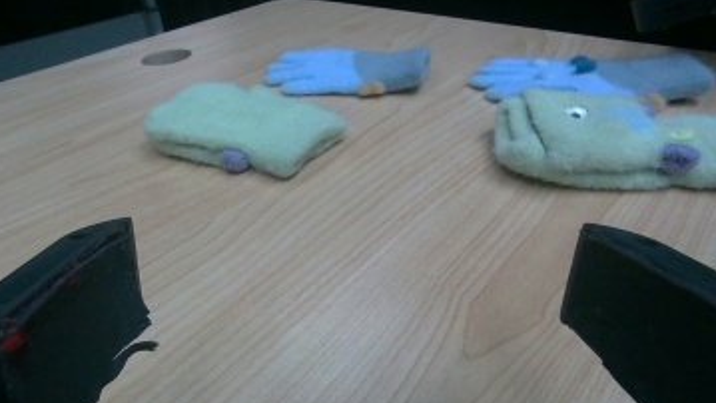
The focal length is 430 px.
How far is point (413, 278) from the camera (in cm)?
17.4
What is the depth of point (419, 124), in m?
0.278
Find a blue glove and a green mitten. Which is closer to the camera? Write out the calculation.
Blue glove: at (318, 70), depth ≈ 34.1 cm
Green mitten: at (228, 126), depth ≈ 25.3 cm
Comparison: 25.3 < 34.1
Closer to the camera: green mitten
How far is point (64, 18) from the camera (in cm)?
154.2
